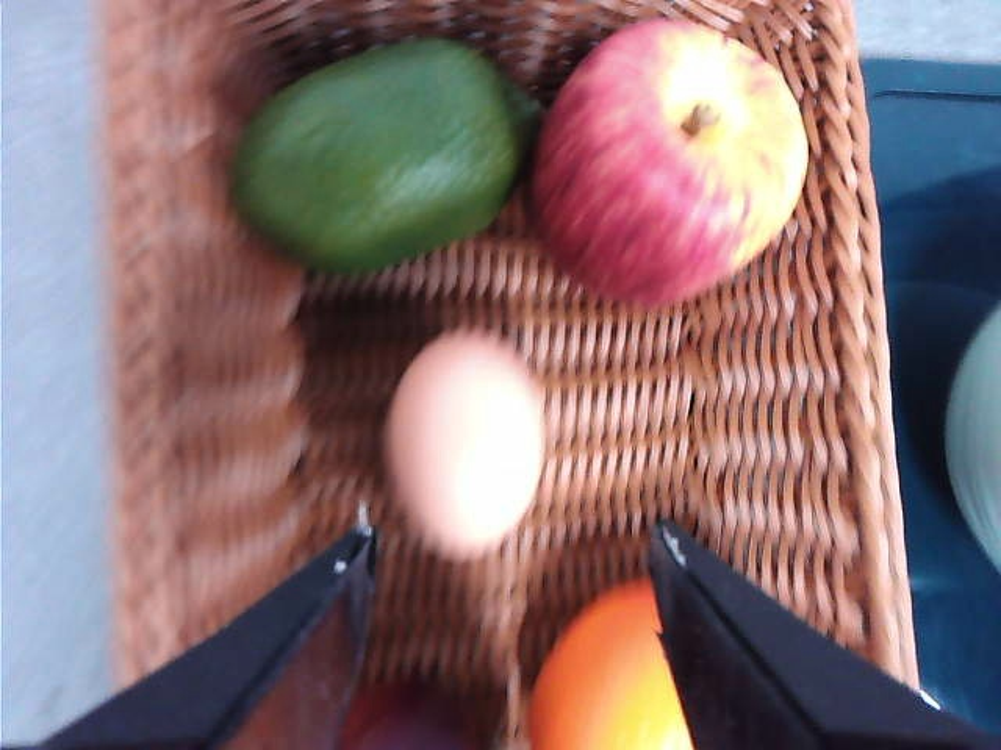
1. Give the depth of the orange relative to the camera.
0.179 m
2. Does the red apple at x=673, y=155 have a width larger than 0.05 m?
yep
3. I'd like to know the width of the egg at x=463, y=422.
0.044 m
4. Where along the depth axis is the egg at x=463, y=422, counting from the camera?
0.188 m
5. Estimate the real-world distance between the basket at x=728, y=413 and the orange at x=606, y=696.
0.100 m
6. Quick check: width of the green fruit at x=383, y=157?
0.051 m
7. Tell me the distance from the viewpoint to the basket.
0.234 m
